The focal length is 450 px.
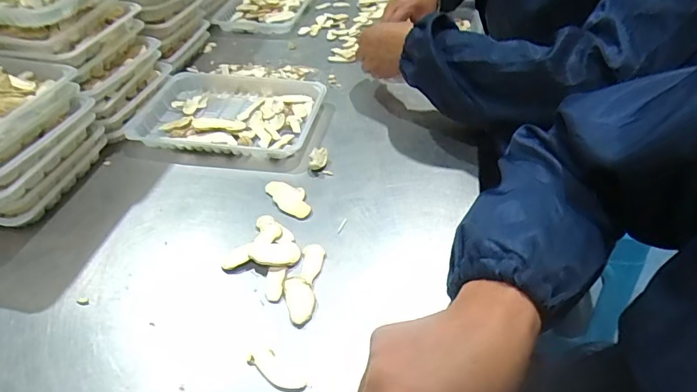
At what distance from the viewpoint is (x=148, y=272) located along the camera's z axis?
1.459 ft

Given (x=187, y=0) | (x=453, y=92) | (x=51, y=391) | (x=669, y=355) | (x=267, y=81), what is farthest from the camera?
(x=187, y=0)

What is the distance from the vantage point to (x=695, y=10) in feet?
1.480

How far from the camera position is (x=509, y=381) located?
0.247 meters

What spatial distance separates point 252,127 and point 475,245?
1.268ft

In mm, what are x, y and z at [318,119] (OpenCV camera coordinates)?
(-40, -102, 607)

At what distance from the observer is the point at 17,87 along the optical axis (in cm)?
52.1

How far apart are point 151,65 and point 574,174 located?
2.057ft

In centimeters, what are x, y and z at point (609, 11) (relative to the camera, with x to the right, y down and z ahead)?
(26.8, -19.0, 46.4)

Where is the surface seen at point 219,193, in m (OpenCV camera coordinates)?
(-0.153, -0.003, 0.535)

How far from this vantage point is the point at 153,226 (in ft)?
1.607

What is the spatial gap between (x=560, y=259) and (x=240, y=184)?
37.2 centimetres

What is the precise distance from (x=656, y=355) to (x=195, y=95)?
0.642 metres

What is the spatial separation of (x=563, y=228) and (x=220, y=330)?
11.19 inches

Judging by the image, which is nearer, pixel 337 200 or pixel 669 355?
pixel 669 355

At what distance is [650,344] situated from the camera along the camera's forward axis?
11.30 inches

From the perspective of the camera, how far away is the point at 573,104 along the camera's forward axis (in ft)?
1.174

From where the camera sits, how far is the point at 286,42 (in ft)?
2.763

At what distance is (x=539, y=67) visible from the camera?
45.9cm

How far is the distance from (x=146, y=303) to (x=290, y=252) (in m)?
0.140

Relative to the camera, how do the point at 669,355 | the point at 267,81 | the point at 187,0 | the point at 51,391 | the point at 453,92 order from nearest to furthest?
the point at 669,355
the point at 51,391
the point at 453,92
the point at 267,81
the point at 187,0

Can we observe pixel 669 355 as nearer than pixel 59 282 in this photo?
Yes

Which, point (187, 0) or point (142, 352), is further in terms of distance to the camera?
point (187, 0)
